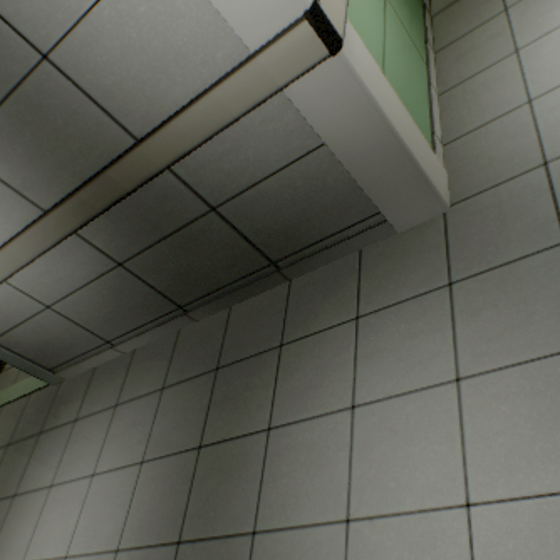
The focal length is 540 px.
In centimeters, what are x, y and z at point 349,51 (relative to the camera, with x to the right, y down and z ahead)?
(29, -91, 225)

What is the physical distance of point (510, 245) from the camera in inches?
90.2

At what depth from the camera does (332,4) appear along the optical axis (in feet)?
7.28

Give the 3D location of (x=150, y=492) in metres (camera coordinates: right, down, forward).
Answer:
(-0.72, 1.19, 2.95)

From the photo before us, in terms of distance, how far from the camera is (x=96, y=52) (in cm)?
236

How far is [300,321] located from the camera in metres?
2.95

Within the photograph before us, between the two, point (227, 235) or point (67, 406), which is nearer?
point (227, 235)

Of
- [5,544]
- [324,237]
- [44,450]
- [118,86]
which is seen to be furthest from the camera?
[44,450]

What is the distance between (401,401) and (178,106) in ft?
5.28

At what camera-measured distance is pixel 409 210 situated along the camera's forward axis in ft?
8.89

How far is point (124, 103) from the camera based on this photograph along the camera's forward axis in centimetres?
251

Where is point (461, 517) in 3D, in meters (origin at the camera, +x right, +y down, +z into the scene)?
(0.63, 0.82, 1.73)

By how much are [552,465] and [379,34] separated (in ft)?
7.23

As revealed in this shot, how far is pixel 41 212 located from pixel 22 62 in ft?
2.93

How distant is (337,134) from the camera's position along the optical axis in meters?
2.45

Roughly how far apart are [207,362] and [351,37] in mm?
1967

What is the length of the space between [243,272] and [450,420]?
5.44 feet

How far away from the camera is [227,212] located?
9.58 ft

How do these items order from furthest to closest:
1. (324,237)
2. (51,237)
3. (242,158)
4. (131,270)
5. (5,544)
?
(5,544)
(131,270)
(51,237)
(324,237)
(242,158)

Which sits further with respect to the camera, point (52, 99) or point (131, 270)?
point (131, 270)

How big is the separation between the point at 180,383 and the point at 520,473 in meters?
2.22

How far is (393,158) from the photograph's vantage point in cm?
250

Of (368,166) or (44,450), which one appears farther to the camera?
(44,450)
